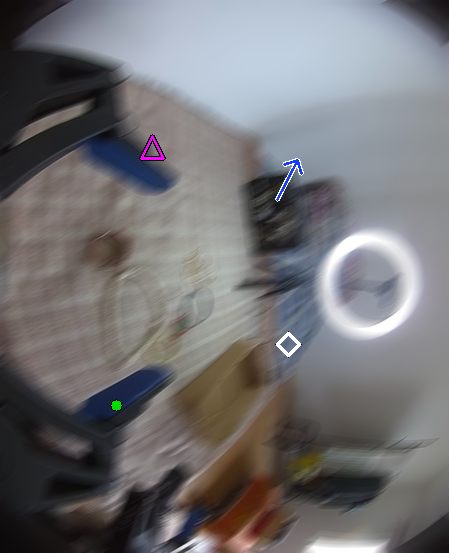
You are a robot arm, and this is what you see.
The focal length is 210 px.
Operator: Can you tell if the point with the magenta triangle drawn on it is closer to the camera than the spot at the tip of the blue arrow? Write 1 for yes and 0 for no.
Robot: 1
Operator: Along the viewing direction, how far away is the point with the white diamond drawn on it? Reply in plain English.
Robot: Its depth is about 95 cm.
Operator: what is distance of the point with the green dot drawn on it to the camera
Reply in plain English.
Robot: The point with the green dot drawn on it sits about 6 cm away.
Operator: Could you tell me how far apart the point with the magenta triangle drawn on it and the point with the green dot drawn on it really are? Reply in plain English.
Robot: It comes to 41 cm.
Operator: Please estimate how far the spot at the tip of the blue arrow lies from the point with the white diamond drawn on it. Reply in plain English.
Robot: Roughly 85 cm.
